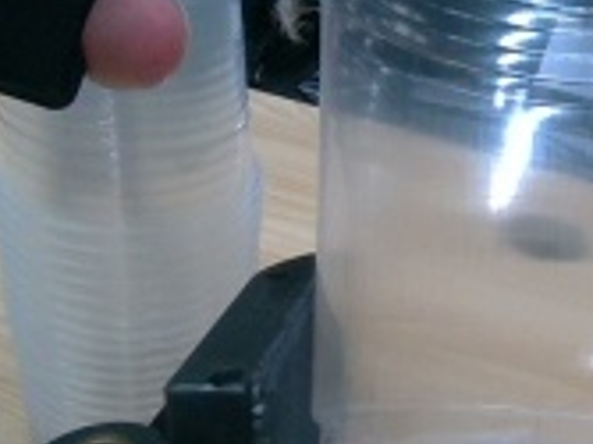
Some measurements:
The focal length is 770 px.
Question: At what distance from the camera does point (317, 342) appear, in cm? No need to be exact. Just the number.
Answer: 8

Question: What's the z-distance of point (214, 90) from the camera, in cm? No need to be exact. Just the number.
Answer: 20

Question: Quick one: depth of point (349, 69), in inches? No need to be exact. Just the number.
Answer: 3

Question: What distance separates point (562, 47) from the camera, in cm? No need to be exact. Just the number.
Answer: 6

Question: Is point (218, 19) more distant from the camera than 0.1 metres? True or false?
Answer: true

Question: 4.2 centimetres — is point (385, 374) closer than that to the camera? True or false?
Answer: false

